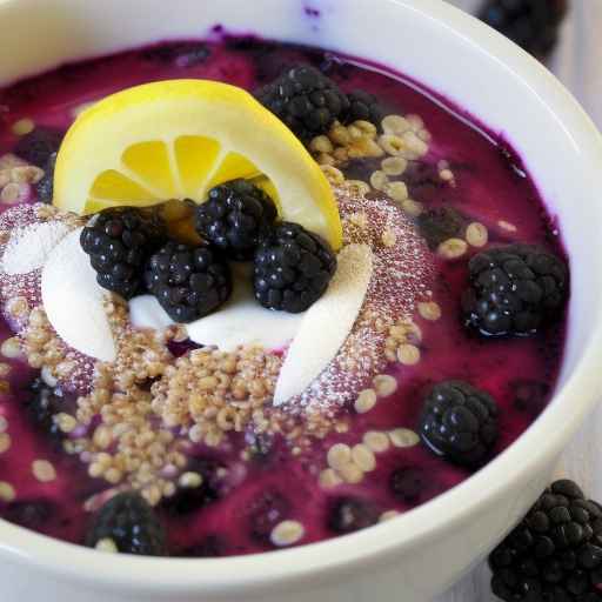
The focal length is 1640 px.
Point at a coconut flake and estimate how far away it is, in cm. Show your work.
Location: (326, 323)
Opposite edges: (280, 405), (369, 247)
Span in pixels = sqrt((369 - 280)^2 + (405 - 247)^2) = 181 px
Physical span ≈ 3.9 cm
Depth = focal length * physical span / span in pixels = 1640 * 3.9 / 181 = 35.3 cm
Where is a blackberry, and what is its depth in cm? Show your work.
Location: (514, 291)
Opposite edges: (463, 310), (567, 269)
Span in pixels = sqrt((567 - 463)^2 + (310 - 269)^2) = 112 px
Physical span ≈ 2.4 cm
Depth = focal length * physical span / span in pixels = 1640 * 2.4 / 112 = 35.1 cm
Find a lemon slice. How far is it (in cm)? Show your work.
Location: (188, 153)
Opposite edges: (64, 141), (320, 169)
Span in pixels = sqrt((320 - 64)^2 + (169 - 141)^2) = 258 px
Physical span ≈ 5.5 cm
Depth = focal length * physical span / span in pixels = 1640 * 5.5 / 258 = 35.0 cm
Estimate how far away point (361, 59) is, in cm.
43.0
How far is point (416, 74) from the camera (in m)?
0.423
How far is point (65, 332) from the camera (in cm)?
35.5
